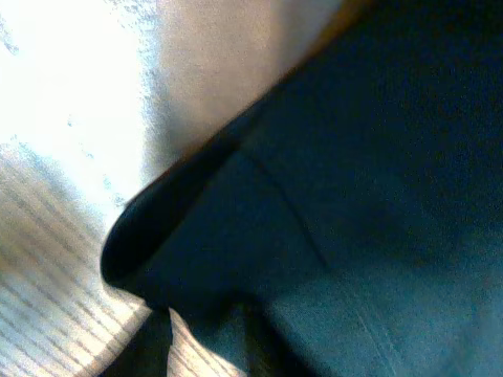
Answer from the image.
[request] How far in front of the end effector tip, along its axis, is the dark cloth at pixel <346, 215>?
[reply] 0.009 metres.
[request] In this wrist-cam shot, is the dark cloth at pixel <346, 215> right of the fingers?
[a] No
[b] Yes
[reply] [b]
[request] up or down in the cam view to aim at the dark cloth at pixel <346, 215>
[a] down
[b] up
[reply] [b]
